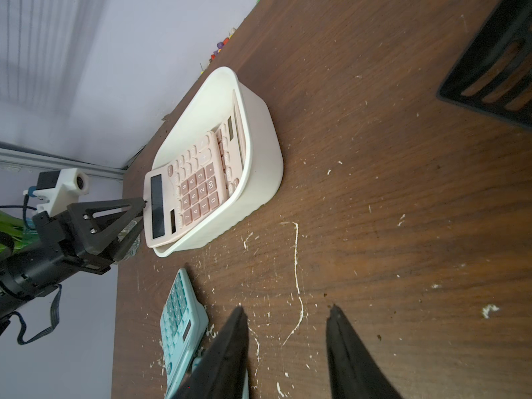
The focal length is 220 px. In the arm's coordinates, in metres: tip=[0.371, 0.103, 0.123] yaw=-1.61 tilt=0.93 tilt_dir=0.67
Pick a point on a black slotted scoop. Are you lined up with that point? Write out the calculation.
Black slotted scoop: at (525, 75)
Spot straight below the gripper: (380, 284)
Offset right in the image ~ 0.096 m
Offset up in the image ~ 0.123 m
Image right, in the arm's axes = (cos(yaw), sin(yaw)) = (cos(-1.61), sin(-1.61)) = (-0.039, -0.999)
Image up, in the arm's axes = (-sin(yaw), cos(yaw)) = (0.999, -0.039)
Move = offset right * image right + offset up * image up = 0.096 * (-0.039, -0.999) + 0.123 * (0.999, -0.039) = (0.119, -0.101) m
New position = tip + move = (0.371, 0.103) + (0.119, -0.101) = (0.490, 0.002) m
Distance to move = sqrt(0.119**2 + (-0.101)**2) = 0.156 m
Lined up (within 0.02 m)? 0.156 >= 0.02, so no
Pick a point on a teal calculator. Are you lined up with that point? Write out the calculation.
Teal calculator: at (184, 318)
Spot straight below the gripper: (380, 284)
Offset right in the image ~ -0.278 m
Offset up in the image ~ -0.075 m
Image right, in the arm's axes = (cos(yaw), sin(yaw)) = (cos(-1.61), sin(-1.61)) = (-0.039, -0.999)
Image up, in the arm's axes = (-sin(yaw), cos(yaw)) = (0.999, -0.039)
Move = offset right * image right + offset up * image up = -0.278 * (-0.039, -0.999) + (-0.075) * (0.999, -0.039) = (-0.064, 0.281) m
New position = tip + move = (0.371, 0.103) + (-0.064, 0.281) = (0.307, 0.384) m
Distance to move = sqrt((-0.064)**2 + 0.281**2) = 0.288 m
Lined up (within 0.02 m)? 0.288 >= 0.02, so no
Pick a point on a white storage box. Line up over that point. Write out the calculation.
White storage box: at (208, 108)
Spot straight below the gripper: (380, 284)
Offset right in the image ~ -0.194 m
Offset up in the image ~ 0.194 m
Image right, in the arm's axes = (cos(yaw), sin(yaw)) = (cos(-1.61), sin(-1.61)) = (-0.039, -0.999)
Image up, in the arm's axes = (-sin(yaw), cos(yaw)) = (0.999, -0.039)
Move = offset right * image right + offset up * image up = -0.194 * (-0.039, -0.999) + 0.194 * (0.999, -0.039) = (0.201, 0.186) m
New position = tip + move = (0.371, 0.103) + (0.201, 0.186) = (0.572, 0.289) m
Distance to move = sqrt(0.201**2 + 0.186**2) = 0.274 m
Already lined up (within 0.02 m)? 0.274 >= 0.02, so no
